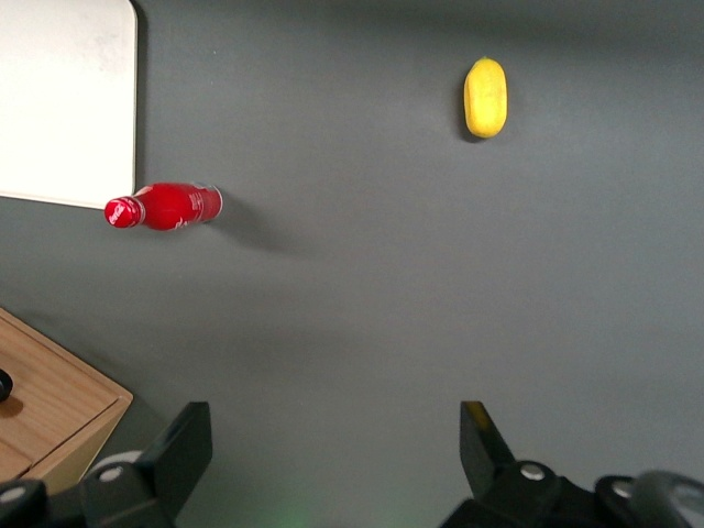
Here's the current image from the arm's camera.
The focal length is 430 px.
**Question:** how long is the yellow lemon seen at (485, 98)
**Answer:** 8.8 centimeters.

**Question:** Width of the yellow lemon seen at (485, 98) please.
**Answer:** 4.8 centimeters.

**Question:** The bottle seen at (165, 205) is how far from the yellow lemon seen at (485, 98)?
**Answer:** 36.0 centimeters.

